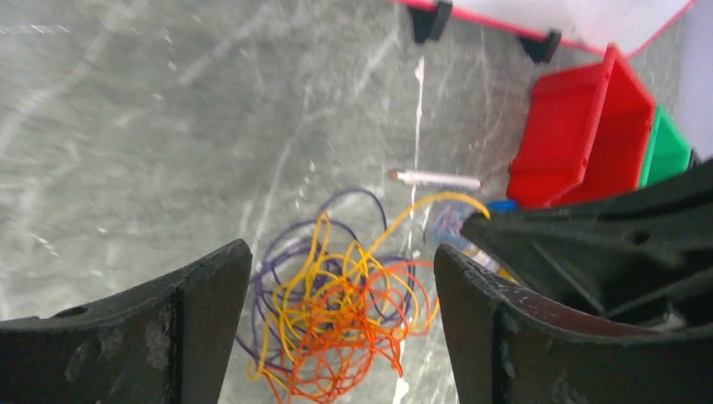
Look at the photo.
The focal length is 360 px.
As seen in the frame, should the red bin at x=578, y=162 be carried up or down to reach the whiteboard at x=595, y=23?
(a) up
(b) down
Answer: (a)
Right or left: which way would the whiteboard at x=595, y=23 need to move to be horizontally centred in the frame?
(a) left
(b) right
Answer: (a)
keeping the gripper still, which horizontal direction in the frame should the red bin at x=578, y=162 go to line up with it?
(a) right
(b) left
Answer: (b)
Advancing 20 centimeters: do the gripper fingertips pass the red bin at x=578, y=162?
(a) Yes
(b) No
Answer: (a)
